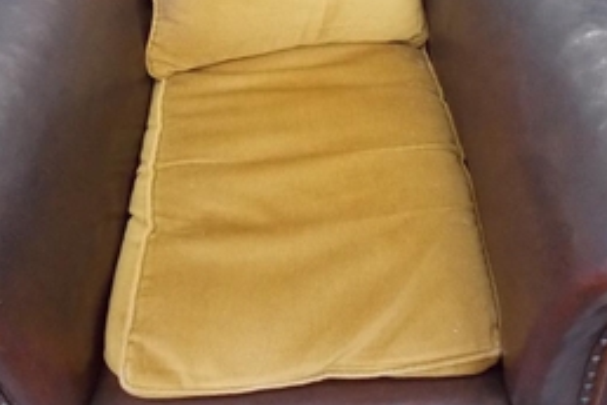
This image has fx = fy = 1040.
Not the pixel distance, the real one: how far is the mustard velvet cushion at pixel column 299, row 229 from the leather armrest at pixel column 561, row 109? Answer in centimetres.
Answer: 36.6
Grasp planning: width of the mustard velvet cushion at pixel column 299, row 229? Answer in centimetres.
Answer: 45.9
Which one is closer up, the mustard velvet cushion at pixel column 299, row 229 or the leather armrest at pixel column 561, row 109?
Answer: leather armrest
